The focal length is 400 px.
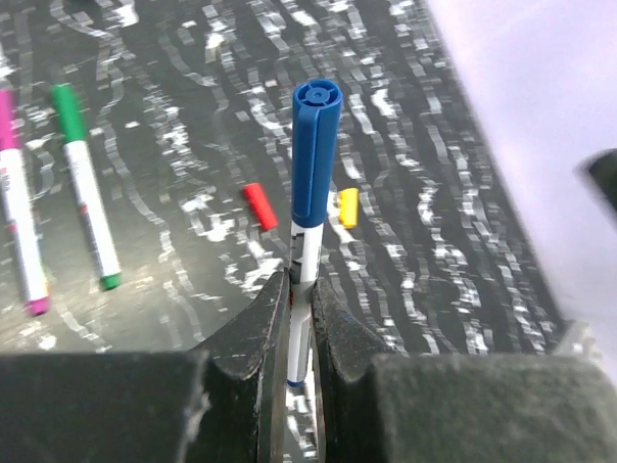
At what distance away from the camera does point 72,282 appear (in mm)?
245

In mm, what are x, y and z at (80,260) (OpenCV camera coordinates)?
(-145, 18, 251)

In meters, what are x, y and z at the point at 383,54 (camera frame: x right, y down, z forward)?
(0.103, -0.242, 0.550)

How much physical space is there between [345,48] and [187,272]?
35.7 centimetres

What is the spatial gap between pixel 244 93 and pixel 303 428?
296 mm

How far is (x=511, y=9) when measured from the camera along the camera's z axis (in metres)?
0.626

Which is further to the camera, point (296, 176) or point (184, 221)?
point (184, 221)

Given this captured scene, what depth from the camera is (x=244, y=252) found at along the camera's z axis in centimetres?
32.6

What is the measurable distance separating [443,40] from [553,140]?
24.6cm

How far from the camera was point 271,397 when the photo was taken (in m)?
0.089

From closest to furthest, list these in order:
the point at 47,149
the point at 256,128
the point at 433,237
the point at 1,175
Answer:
1. the point at 1,175
2. the point at 47,149
3. the point at 256,128
4. the point at 433,237

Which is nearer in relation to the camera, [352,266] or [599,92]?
[352,266]

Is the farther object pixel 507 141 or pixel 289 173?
pixel 507 141

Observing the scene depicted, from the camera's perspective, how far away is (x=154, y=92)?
31.9 centimetres

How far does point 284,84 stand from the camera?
0.413m

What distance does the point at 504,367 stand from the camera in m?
0.034

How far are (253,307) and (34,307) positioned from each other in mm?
180

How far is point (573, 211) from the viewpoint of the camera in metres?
0.640

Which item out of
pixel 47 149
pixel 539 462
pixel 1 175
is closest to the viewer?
pixel 539 462

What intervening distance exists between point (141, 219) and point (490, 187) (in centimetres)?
53.3

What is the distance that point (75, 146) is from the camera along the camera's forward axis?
0.855 feet

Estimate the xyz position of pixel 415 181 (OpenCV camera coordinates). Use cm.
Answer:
(13.4, -6.3, 50.5)

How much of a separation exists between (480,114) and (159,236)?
1.966ft
